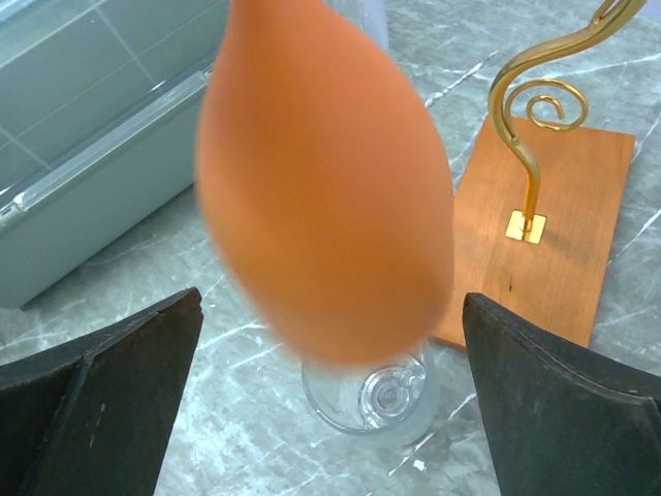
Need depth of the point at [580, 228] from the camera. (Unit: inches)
12.8 inches

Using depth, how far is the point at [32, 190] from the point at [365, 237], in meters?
0.349 meters

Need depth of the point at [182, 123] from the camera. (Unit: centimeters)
40.2 centimeters

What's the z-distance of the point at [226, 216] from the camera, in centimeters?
12.7 centimeters

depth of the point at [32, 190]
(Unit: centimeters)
36.8 centimeters

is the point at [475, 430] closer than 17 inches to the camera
yep

